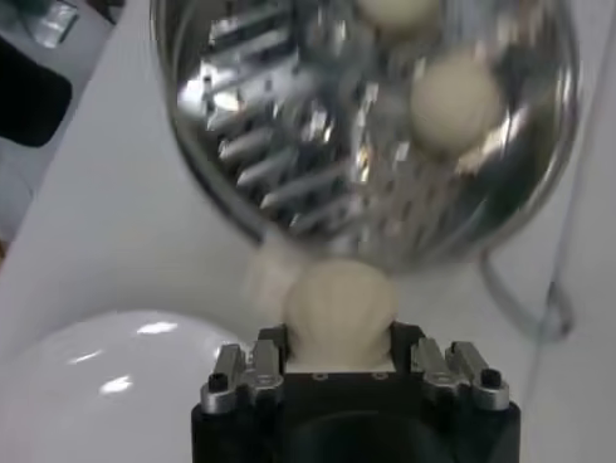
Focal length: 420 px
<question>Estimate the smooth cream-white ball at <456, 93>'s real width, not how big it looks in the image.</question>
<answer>0.07 metres</answer>
